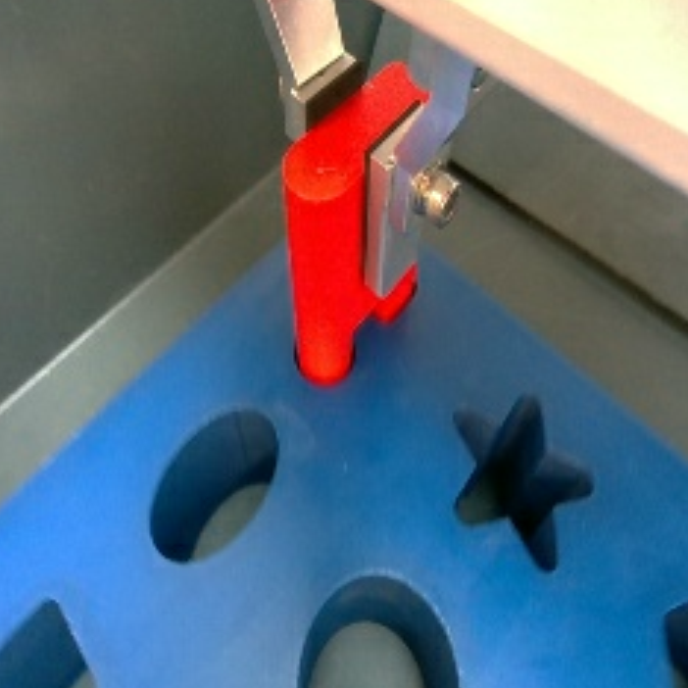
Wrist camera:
Prompt: Estimate depth: the spot at (145, 174). (Unit: millimeters) Just the number.
Response: 231

Prompt: The spot at (342, 186) and the spot at (516, 19): which of them is farther from the lens?
Response: spot at (342, 186)

Prompt: What's the range from the camera to the spot at (157, 439)? (Unit: millimeters) Just the number.
Response: 153

Prompt: Determine whether the spot at (639, 124) is positioned at a distance of less than 92 millimeters from the camera. (yes/no)
Response: yes

Prompt: Can you see whether the spot at (89, 319) or the spot at (610, 110) is farther from the camera?
Response: spot at (89, 319)

Prompt: How far apart, point to point, are the spot at (157, 439) and the spot at (89, 319)? (Unit: millimeters) Just the number.
Response: 110

Prompt: How far do you reckon the spot at (342, 186) is from the spot at (639, 124)? (Unit: millimeters) Just the number.
Response: 68

